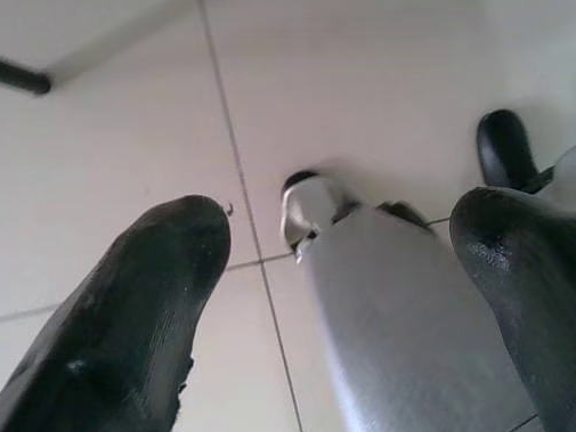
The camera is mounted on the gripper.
> What's the z-distance of the spot at (513, 352) from the camera? No need to be exact.
3 inches
> What's the z-distance of the spot at (13, 95) from the camera? No need to be exact.
23 inches
> What's the z-distance of the spot at (491, 161) from the camera? No need to be exact.
24 inches
> What's the z-distance of the spot at (251, 280) from the camera? No need to be exact.
24 inches
